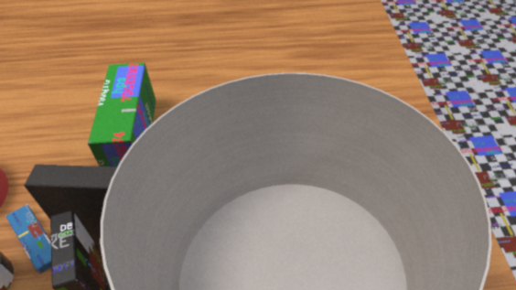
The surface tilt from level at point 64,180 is 1°.
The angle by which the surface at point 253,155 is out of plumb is 12°.
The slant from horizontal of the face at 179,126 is 82°.
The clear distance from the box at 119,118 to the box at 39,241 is 6.6 cm.
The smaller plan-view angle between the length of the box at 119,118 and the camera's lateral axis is 87°.
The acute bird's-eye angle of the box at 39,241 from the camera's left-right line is 51°.
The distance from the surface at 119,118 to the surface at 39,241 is 12.2 cm.
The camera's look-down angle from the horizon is 47°.
